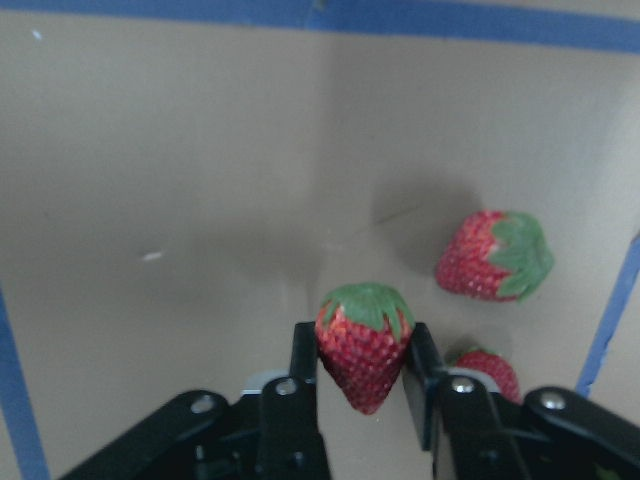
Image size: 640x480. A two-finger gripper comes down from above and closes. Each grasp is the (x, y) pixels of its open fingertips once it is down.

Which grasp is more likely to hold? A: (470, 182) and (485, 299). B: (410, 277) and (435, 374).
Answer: A

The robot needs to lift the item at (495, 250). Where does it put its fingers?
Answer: [[448, 191], [473, 305]]

